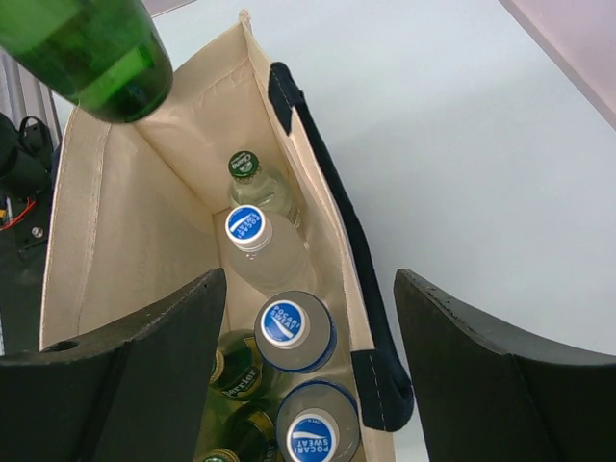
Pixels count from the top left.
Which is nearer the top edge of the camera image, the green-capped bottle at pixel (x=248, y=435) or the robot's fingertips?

The robot's fingertips are nearer the top of the camera image than the green-capped bottle at pixel (x=248, y=435).

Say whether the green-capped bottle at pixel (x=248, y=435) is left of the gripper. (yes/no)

yes

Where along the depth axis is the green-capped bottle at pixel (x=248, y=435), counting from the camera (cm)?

Its depth is about 29.9 cm.

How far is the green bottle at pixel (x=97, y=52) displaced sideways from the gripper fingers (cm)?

Should be 10.3 cm left.

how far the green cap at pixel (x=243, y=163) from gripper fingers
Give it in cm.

I'd put it at 20.6 cm.

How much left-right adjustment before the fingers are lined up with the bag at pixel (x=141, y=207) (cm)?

About 13.9 cm left.

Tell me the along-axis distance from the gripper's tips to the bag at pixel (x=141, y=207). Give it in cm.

That'd be 13.1 cm.

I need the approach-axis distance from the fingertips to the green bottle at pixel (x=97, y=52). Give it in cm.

10.1 cm along the approach axis.

